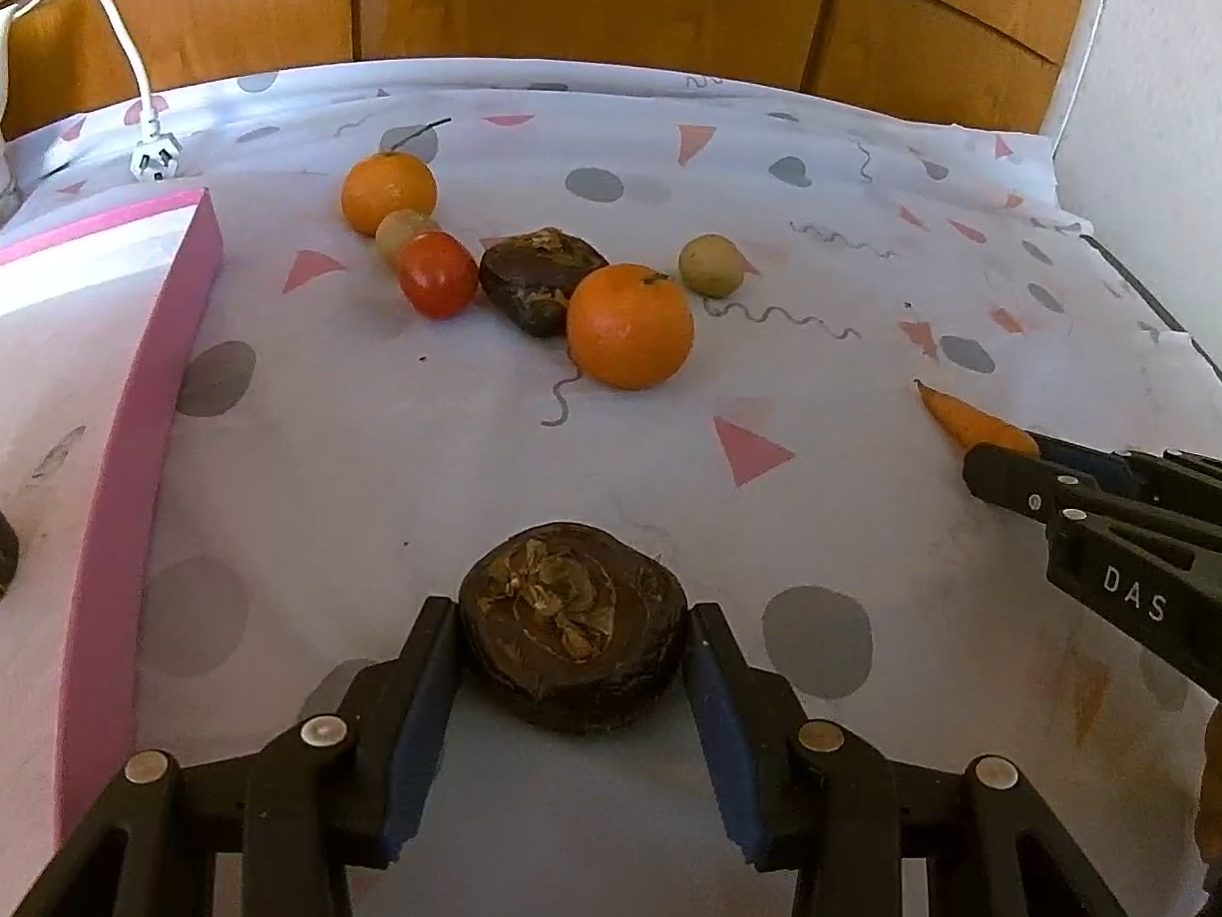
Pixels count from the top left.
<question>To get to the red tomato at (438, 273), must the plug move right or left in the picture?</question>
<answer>right</answer>
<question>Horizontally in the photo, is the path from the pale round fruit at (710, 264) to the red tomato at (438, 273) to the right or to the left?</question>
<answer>left</answer>
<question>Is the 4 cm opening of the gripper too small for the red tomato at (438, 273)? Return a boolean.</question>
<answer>false</answer>
